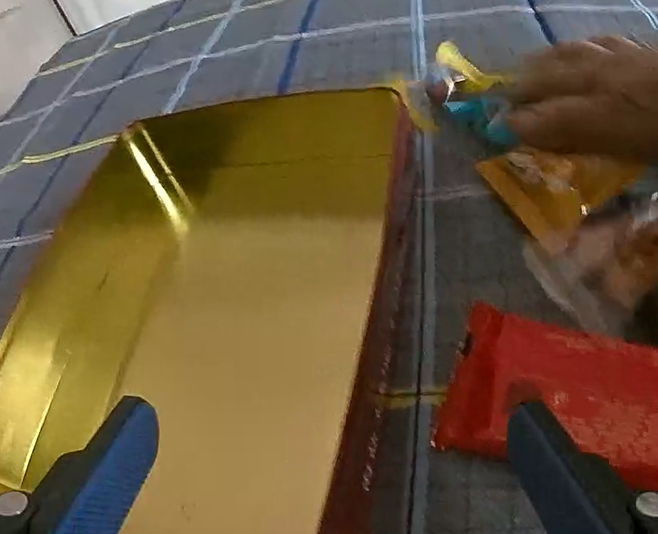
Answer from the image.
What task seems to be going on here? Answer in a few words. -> Packing snacks into a tin
Which object has the greater depth, the flat packet @ column 589, row 406 or the spot at pixel column 115, row 91? Answer in a sentence. -> The spot at pixel column 115, row 91 is farther.
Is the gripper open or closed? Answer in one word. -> Open
Based on this photo, what's the distance between the tin tray @ column 212, row 350 and the flat packet @ column 589, row 406 in inches? Tell me briefly. -> Around 6.4 inches.
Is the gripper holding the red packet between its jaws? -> No, the red packet is lying on the checked cloth.
In terms of distance to the camera, which is greater: the small wrapped candies @ column 461, row 94 or the tin tray @ column 212, row 350? Answer in a sentence. -> I'd go with the small wrapped candies.
